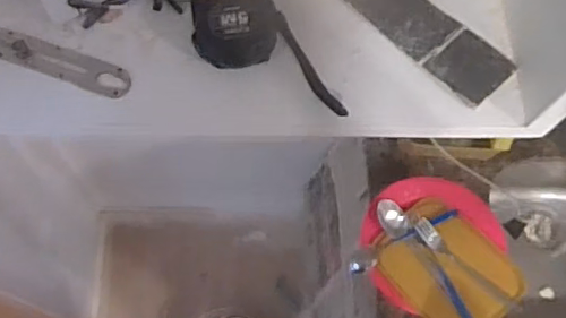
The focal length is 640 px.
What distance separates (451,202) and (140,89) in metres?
0.989

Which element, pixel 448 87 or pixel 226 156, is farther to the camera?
pixel 226 156

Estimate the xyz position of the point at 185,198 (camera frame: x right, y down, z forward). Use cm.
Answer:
(-31.0, 12.5, 200.3)

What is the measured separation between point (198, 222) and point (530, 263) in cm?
100.5

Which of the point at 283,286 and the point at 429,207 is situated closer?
the point at 429,207

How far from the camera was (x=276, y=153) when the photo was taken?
217.5cm

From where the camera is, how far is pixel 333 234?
1730 millimetres

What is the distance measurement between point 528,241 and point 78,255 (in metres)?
1.122

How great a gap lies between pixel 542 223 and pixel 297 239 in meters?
0.956

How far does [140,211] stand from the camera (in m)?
1.918

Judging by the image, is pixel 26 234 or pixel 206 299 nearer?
pixel 26 234

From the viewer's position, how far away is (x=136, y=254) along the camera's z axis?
2.002 meters

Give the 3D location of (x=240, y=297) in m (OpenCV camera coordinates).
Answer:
(-0.143, 0.454, 2.134)

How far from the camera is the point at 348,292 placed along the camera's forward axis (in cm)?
145.2

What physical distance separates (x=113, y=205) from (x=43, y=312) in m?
0.411

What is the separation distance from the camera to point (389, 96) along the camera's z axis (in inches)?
21.50

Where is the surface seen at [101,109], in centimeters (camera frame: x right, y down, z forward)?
(-48.5, -13.2, 166.4)

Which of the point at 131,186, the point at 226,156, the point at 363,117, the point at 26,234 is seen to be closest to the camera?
the point at 363,117

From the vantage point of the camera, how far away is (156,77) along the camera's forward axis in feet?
5.884

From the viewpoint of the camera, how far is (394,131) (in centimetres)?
54.1

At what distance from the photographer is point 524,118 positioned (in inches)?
21.38

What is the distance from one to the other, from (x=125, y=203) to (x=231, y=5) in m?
1.433

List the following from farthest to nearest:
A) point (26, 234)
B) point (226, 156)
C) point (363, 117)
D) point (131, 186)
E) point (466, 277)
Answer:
point (226, 156) > point (131, 186) > point (26, 234) > point (466, 277) > point (363, 117)
